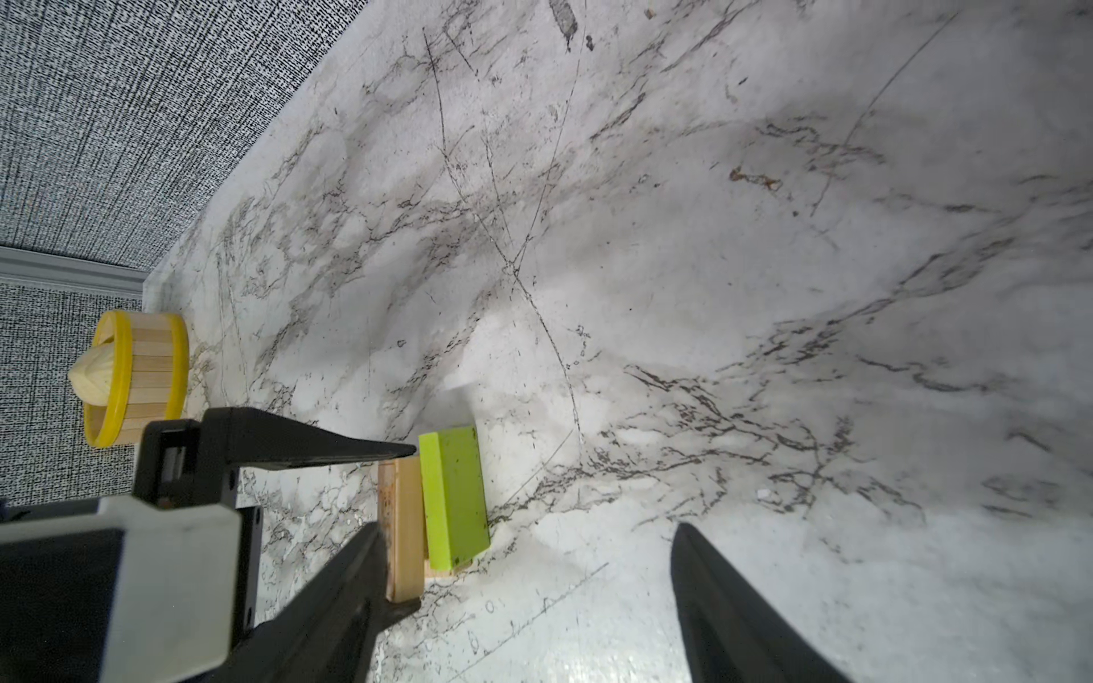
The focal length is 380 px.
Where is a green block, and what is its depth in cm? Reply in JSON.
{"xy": [453, 489], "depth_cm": 19.0}
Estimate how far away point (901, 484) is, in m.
0.118
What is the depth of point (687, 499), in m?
0.151
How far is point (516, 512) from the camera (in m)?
0.195
